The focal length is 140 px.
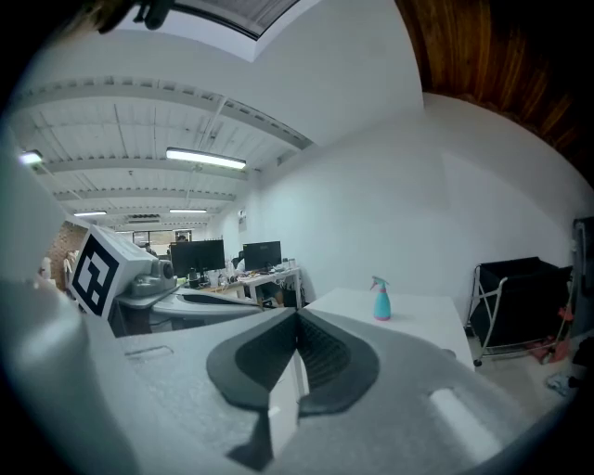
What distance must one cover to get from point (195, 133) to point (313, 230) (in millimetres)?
2313

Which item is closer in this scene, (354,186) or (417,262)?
(417,262)

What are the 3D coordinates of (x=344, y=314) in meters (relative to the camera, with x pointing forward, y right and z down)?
(0.666, 0.243, 0.390)

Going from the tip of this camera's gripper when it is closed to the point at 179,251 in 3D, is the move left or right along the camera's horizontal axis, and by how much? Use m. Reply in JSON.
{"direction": "left", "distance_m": 1.257}

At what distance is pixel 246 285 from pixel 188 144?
2366 mm

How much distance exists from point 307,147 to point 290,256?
1857mm

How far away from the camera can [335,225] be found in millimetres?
1796

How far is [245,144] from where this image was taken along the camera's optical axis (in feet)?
6.69

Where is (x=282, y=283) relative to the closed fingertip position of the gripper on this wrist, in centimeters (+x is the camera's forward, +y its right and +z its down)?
(221.8, -26.2, 69.6)

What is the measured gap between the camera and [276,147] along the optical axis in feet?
7.48

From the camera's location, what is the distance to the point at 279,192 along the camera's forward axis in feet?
8.31

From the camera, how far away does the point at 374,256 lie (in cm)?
146.6

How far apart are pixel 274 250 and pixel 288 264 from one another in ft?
0.98

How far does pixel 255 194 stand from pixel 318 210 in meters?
1.66

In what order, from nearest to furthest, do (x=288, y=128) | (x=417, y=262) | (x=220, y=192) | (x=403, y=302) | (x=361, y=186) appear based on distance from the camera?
1. (x=403, y=302)
2. (x=417, y=262)
3. (x=361, y=186)
4. (x=288, y=128)
5. (x=220, y=192)

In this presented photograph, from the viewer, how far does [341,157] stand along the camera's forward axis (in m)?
1.67

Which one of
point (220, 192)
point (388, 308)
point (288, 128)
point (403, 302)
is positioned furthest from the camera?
point (220, 192)

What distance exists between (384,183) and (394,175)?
5.41 inches

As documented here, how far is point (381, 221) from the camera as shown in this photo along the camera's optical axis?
1394 millimetres

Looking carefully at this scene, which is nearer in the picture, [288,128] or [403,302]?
[403,302]

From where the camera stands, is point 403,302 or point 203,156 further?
point 203,156

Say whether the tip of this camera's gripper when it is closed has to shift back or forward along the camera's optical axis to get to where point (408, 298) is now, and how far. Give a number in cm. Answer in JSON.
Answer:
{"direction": "forward", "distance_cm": 56.3}

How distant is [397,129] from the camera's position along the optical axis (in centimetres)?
114.5

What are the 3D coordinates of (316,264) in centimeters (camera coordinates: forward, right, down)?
(203.6, 27.4, 37.3)

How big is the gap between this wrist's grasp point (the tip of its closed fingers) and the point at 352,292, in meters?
0.97

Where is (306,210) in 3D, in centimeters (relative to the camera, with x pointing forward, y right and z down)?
(211.2, 12.8, -45.2)

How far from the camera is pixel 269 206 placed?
108.54 inches
